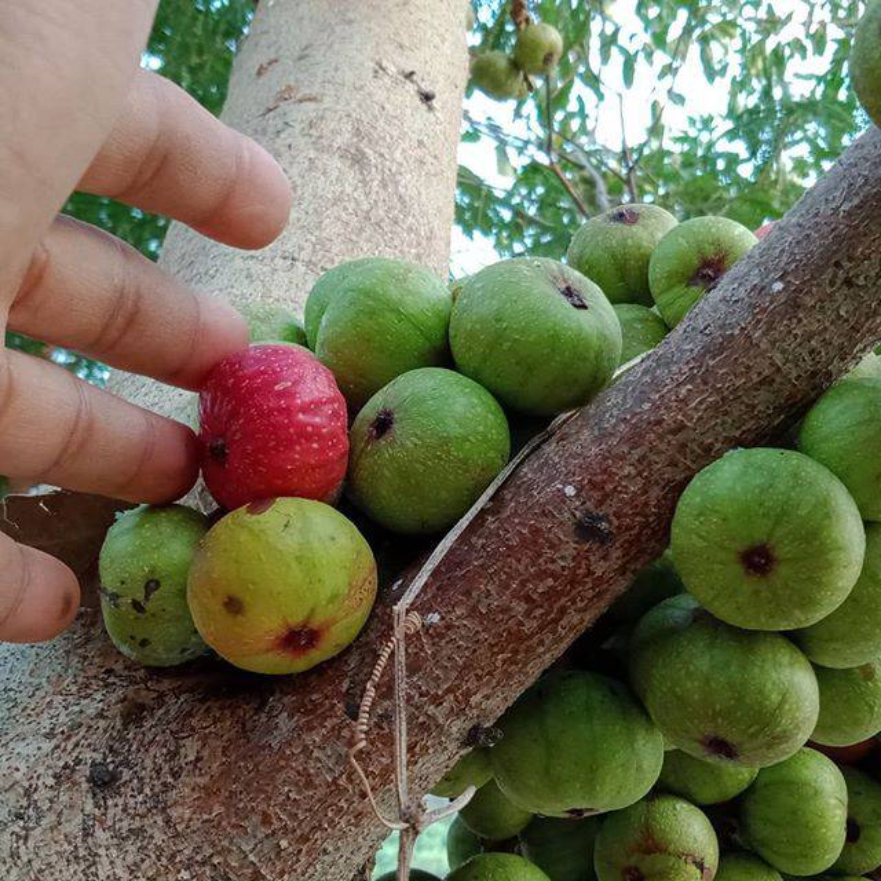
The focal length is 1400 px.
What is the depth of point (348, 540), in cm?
27.8
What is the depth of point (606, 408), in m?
0.29
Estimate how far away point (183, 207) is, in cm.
28.4
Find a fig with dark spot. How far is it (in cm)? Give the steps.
Pixel: (767, 540)
Edge pixels: (676, 507), (859, 571)
Span in pixels = sqrt((859 - 676)**2 + (571 - 507)**2) = 194 px
Real span ~ 3.7 cm
Depth = focal length * real span / span in pixels = 1400 * 3.7 / 194 = 26.7 cm
